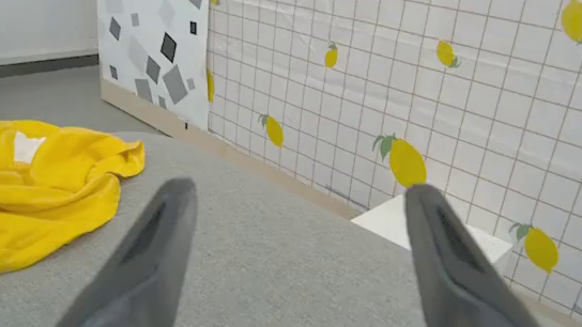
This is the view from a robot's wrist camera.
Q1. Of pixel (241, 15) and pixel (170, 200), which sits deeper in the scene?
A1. Pixel (241, 15).

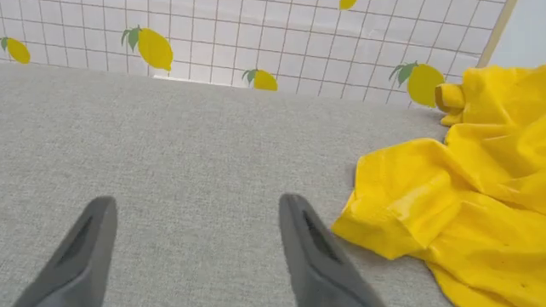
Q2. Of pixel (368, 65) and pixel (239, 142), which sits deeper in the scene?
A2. Pixel (368, 65).

